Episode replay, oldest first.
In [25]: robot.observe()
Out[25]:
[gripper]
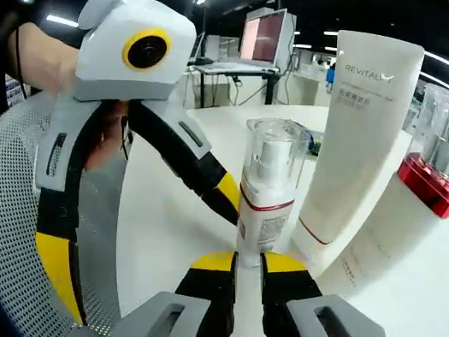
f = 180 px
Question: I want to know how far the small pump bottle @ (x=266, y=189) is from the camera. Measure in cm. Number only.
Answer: 8.9

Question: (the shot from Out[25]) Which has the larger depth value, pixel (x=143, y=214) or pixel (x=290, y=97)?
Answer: pixel (x=290, y=97)

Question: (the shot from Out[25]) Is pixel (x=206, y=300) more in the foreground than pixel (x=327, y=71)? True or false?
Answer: true

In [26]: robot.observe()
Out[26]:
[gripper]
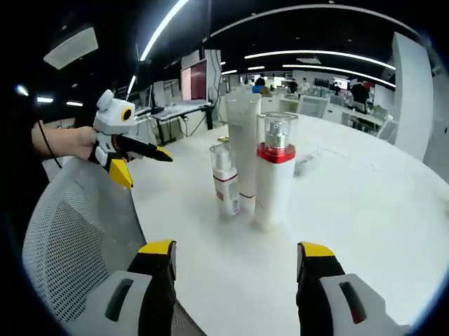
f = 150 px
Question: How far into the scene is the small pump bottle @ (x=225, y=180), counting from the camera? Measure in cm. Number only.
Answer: 19.6

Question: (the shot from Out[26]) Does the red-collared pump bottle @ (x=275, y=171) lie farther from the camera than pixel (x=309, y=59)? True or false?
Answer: false

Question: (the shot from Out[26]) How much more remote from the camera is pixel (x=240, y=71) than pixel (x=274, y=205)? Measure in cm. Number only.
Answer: 424.9

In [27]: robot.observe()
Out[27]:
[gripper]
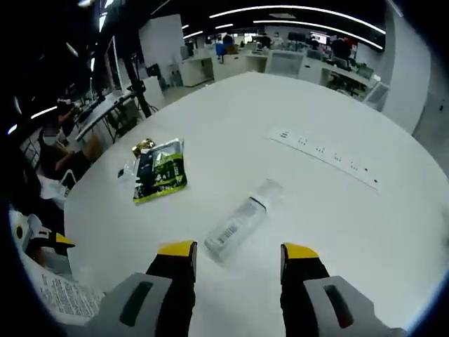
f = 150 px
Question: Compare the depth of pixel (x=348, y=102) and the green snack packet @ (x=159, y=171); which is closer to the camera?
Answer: green snack packet @ (x=159, y=171)

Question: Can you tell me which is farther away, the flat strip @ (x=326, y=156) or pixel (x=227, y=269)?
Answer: flat strip @ (x=326, y=156)

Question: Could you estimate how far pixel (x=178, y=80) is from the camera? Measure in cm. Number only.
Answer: 306.0

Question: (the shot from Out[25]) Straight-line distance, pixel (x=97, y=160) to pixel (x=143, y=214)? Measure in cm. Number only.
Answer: 8.6

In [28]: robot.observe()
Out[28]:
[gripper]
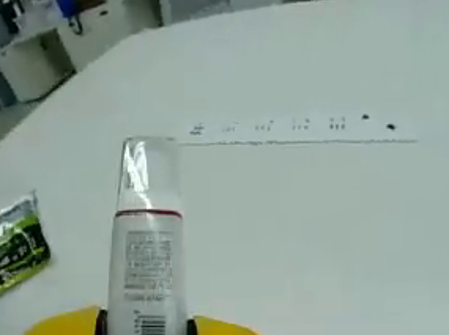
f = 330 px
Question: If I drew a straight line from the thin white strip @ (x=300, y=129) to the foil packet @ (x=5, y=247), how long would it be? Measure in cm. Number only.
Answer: 36.3

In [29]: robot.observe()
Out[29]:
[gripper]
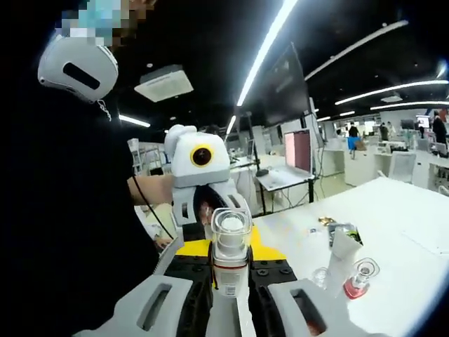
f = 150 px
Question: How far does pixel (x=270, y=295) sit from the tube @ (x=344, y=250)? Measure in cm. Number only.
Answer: 19.4

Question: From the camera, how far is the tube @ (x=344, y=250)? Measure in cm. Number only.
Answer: 15.4

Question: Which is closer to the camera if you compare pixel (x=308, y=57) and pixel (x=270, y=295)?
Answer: pixel (x=270, y=295)

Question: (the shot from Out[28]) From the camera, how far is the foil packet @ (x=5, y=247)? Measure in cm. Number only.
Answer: 31.4

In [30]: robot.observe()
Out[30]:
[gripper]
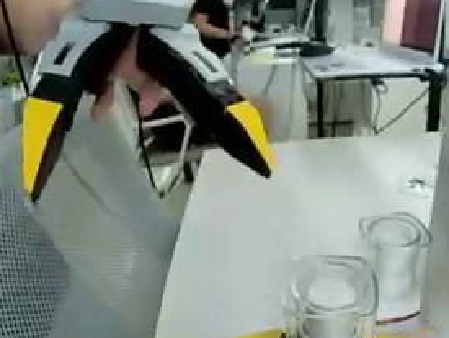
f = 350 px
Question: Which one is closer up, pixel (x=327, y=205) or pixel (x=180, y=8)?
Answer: pixel (x=180, y=8)

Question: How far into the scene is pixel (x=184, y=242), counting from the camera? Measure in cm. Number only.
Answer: 36.6

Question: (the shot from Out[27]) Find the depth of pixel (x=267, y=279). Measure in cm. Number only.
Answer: 14.1

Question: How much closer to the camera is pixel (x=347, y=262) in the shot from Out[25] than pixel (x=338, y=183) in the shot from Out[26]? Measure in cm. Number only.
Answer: 20.9

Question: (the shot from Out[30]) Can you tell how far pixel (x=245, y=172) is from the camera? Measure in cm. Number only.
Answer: 52.1

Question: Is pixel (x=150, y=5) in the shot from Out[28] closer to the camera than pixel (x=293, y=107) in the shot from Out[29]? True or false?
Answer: false

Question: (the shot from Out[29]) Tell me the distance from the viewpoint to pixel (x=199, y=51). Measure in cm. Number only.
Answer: 177.9

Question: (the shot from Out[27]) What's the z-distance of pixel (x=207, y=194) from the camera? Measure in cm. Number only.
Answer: 23.0

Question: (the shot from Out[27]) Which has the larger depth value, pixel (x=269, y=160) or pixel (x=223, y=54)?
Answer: pixel (x=223, y=54)

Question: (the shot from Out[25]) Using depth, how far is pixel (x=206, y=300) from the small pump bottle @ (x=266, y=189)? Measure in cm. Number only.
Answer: 6.0

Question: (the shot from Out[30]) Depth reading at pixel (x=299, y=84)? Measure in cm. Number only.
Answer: 179.4

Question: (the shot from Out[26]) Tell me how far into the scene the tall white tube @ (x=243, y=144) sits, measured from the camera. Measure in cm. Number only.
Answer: 19.4

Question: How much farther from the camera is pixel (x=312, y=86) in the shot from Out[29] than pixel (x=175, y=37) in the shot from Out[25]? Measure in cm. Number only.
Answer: 333.9

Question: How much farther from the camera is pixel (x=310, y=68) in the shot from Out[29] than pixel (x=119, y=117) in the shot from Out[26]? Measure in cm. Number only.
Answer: 231.4

